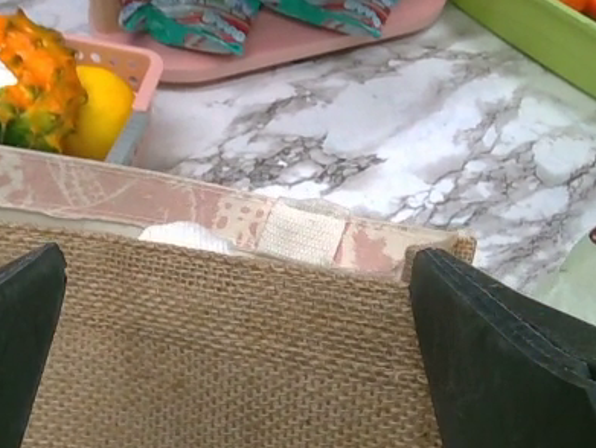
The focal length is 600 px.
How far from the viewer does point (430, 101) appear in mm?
585

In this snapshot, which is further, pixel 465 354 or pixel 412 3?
pixel 412 3

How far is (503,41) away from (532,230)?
257 millimetres

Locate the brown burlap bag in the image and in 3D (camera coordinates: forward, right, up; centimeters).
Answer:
(230,413), at (17.8, -2.0, -5.6)

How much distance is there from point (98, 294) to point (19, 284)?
5.7cm

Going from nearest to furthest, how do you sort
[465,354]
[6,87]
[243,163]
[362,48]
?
[465,354], [6,87], [243,163], [362,48]

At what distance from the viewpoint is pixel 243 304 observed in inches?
6.87

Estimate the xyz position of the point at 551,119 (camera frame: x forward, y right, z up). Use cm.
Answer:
(59.0, 24.7, 10.3)

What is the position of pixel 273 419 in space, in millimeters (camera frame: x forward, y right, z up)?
(177, -7, -57)

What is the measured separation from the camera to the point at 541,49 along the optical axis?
24.35 inches

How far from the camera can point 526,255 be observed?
1.610 ft

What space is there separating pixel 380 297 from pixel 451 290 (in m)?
0.04

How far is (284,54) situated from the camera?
563 mm

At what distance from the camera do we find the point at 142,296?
177mm

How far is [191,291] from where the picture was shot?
0.17 metres

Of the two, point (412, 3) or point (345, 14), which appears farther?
point (412, 3)

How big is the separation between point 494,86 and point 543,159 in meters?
0.10

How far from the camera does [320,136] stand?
53.8cm
